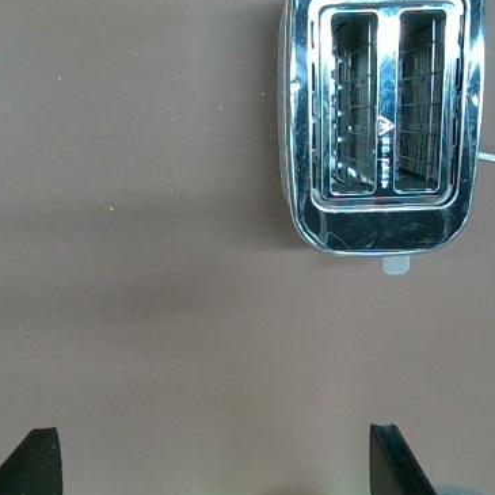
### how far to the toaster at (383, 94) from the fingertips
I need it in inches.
12.6 in

